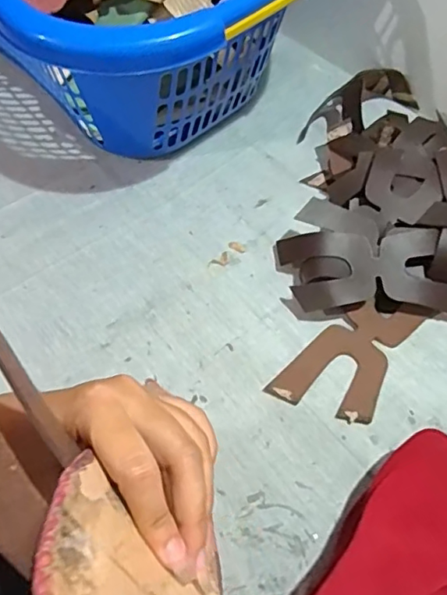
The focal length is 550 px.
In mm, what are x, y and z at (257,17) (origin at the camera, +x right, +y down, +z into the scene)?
(31, -268, 510)

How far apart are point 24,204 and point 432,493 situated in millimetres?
511

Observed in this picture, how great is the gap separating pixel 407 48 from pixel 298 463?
20.49 inches

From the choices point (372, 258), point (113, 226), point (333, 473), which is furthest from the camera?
point (113, 226)

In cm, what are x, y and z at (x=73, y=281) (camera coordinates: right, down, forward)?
(-16.4, -1.8, 58.5)

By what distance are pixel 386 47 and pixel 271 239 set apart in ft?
1.023

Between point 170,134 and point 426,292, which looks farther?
point 170,134

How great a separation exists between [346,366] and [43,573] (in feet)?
1.438

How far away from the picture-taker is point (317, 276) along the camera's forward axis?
1.866 ft

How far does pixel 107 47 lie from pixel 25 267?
0.841ft

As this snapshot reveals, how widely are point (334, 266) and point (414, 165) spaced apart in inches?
6.07

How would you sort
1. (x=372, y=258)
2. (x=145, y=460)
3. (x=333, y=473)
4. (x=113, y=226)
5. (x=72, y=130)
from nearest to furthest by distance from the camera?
(x=145, y=460), (x=333, y=473), (x=372, y=258), (x=113, y=226), (x=72, y=130)

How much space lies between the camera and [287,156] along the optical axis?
69.9cm

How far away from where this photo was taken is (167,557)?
0.213 m

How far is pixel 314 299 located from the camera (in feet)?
1.826

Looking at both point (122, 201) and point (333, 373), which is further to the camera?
point (122, 201)

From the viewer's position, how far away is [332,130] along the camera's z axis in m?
0.672

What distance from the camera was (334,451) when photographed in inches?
20.36

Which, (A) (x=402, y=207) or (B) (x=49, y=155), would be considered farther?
(B) (x=49, y=155)

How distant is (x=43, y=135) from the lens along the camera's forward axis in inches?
27.49

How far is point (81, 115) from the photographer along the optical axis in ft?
2.077

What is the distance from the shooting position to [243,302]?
0.588m

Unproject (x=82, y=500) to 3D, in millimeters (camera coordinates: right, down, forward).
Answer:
(-50, 70, 193)
